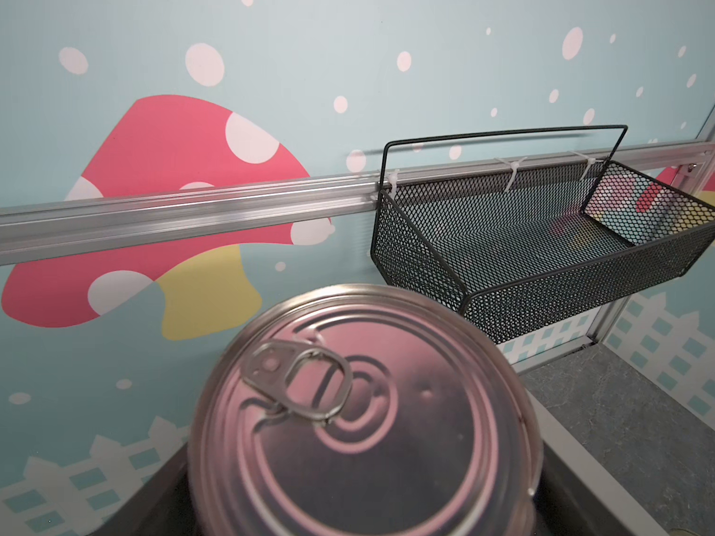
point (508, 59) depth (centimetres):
34.8
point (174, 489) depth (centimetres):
7.0
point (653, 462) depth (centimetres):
53.6
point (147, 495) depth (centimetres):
6.8
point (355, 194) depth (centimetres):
31.8
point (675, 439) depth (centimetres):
57.2
